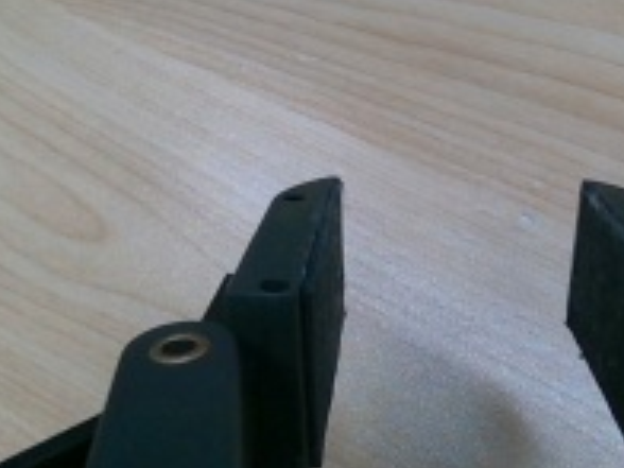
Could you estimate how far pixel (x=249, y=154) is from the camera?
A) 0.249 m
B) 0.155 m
B

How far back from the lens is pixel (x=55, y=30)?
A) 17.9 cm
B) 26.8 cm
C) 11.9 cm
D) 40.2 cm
A

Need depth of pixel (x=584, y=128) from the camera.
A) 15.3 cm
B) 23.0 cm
A

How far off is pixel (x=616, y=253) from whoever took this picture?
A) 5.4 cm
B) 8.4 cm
B

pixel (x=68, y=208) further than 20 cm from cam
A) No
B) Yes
A

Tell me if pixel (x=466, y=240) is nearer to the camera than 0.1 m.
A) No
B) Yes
A

